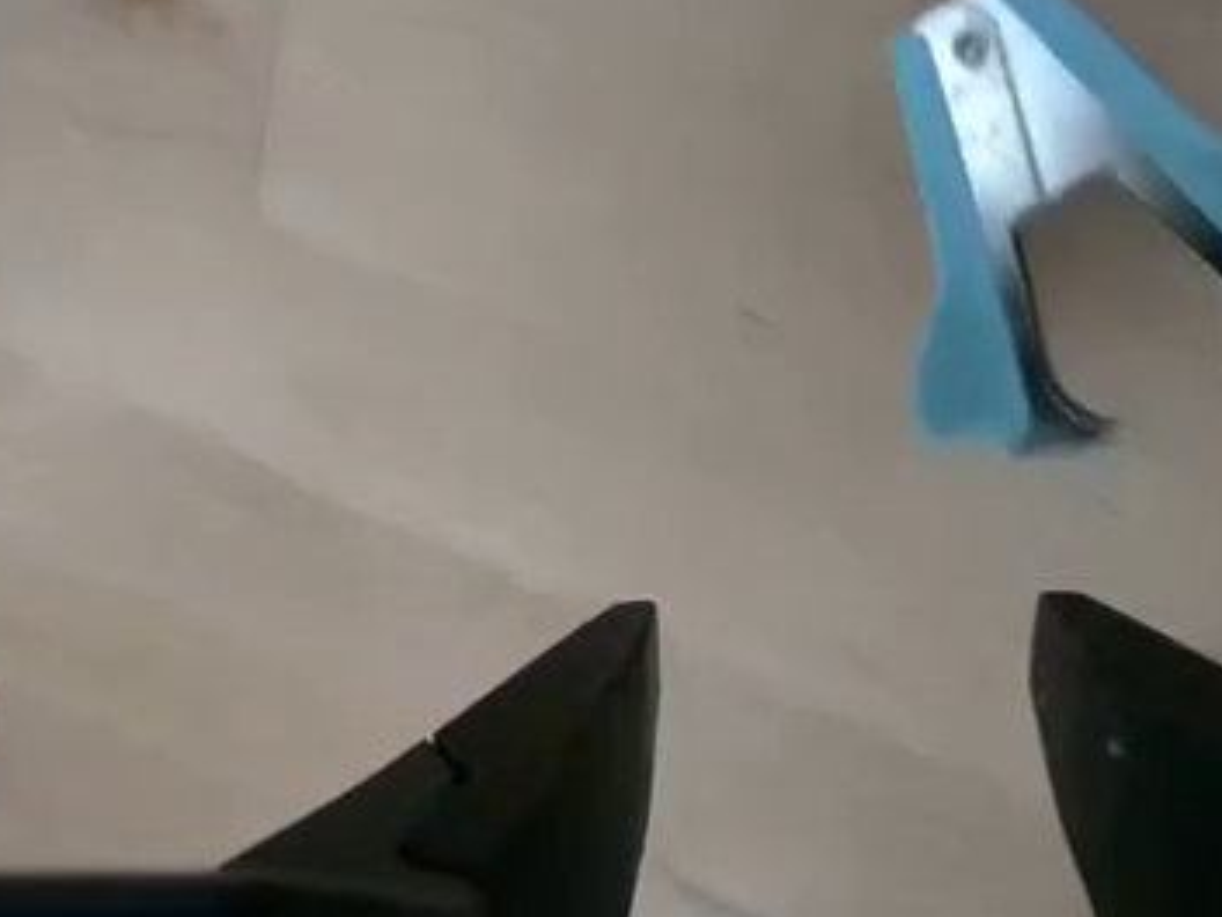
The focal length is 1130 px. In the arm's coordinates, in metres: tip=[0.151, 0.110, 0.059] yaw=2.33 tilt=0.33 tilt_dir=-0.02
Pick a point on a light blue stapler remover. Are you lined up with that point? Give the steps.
Light blue stapler remover: at (1032, 109)
Where the gripper would land: (910, 345)
Error right in the picture ≈ 0.012 m
Error up in the picture ≈ 0.038 m
Picture right, in the arm's axes = (cos(yaw), sin(yaw)) = (cos(2.33), sin(2.33)) = (-0.688, 0.725)
Picture up, in the arm's axes = (-sin(yaw), cos(yaw)) = (-0.725, -0.688)
Move = error right × picture right + error up × picture up = 0.012 × (-0.688, 0.725) + 0.038 × (-0.725, -0.688) = (-0.036, -0.017) m
Goal = tip + move = (0.151, 0.110) + (-0.036, -0.017) = (0.115, 0.093) m
Length of the move = √((-0.036)² + (-0.017)²) = 0.040 m
Lined up (within 0.02 m)? 0.040 ≥ 0.02, so no
